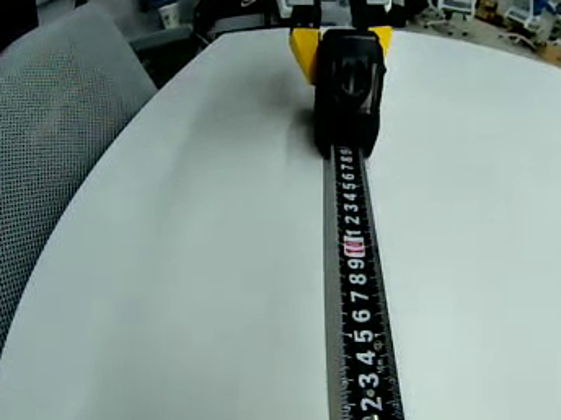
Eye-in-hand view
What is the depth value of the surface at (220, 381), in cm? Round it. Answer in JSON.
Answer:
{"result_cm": 14}
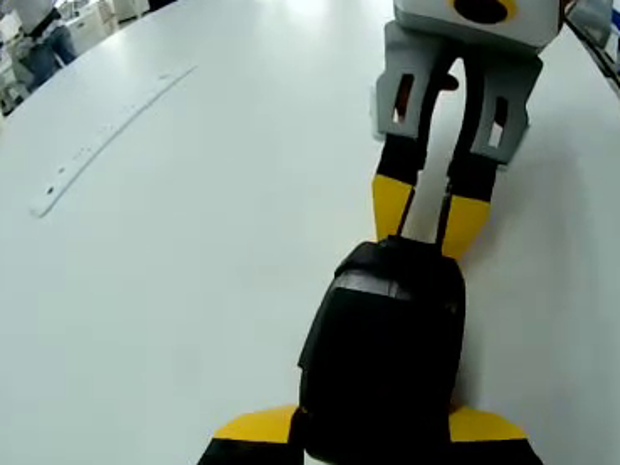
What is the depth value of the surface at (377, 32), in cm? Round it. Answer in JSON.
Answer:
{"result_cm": 47}
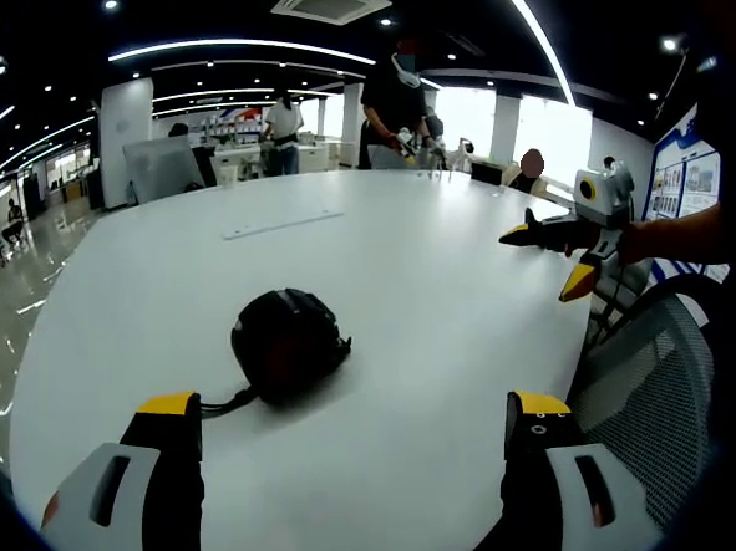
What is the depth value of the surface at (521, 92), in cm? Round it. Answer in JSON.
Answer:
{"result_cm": 383}
